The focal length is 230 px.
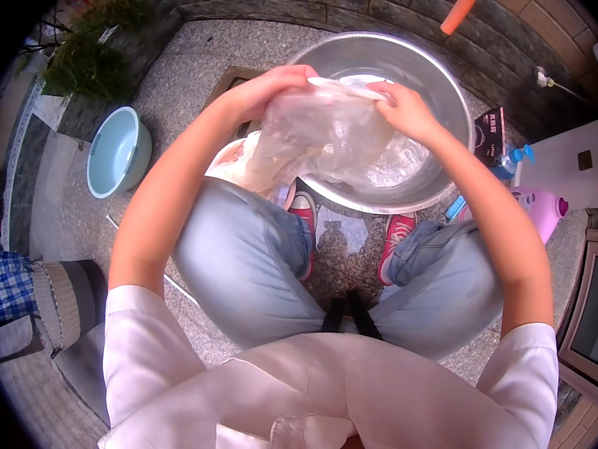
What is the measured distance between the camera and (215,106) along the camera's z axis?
22.8 centimetres

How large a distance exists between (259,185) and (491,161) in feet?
2.005

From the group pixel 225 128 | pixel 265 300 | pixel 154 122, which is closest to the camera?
pixel 225 128

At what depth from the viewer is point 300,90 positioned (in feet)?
0.822

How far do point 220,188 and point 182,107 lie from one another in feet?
2.386

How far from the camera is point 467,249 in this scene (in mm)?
261

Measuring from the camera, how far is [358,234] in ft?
2.174

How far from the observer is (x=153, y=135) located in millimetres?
742

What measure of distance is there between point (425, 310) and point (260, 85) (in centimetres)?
38.2

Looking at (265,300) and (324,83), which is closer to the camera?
(324,83)

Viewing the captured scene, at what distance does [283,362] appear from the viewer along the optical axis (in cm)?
20.7

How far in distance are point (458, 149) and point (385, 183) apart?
344mm

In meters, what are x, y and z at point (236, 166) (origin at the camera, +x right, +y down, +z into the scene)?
(-0.157, -0.142, 0.545)

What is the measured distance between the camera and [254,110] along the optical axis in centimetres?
26.1

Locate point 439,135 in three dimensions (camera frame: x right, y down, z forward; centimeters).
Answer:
(17.9, -11.8, 24.1)

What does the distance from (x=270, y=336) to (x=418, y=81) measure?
2.521 ft

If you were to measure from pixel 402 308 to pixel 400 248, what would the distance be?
0.214m

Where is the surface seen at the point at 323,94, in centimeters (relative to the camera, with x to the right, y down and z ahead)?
(3.0, -17.2, 26.7)

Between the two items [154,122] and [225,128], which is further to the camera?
[154,122]

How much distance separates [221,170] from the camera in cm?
55.1

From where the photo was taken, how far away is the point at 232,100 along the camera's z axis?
235mm

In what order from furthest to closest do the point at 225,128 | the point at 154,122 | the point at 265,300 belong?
the point at 154,122
the point at 265,300
the point at 225,128
